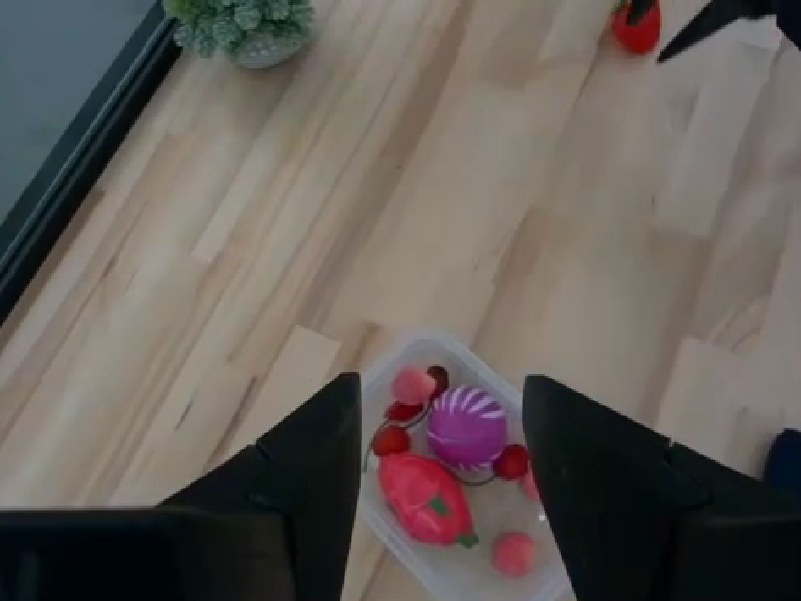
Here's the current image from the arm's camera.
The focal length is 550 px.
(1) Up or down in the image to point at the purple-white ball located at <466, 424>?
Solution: down
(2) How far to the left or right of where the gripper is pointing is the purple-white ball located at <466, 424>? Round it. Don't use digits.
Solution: four centimetres to the right
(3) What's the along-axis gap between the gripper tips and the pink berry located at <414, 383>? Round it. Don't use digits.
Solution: twenty-four centimetres
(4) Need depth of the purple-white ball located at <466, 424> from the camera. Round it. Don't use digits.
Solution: thirty-five centimetres
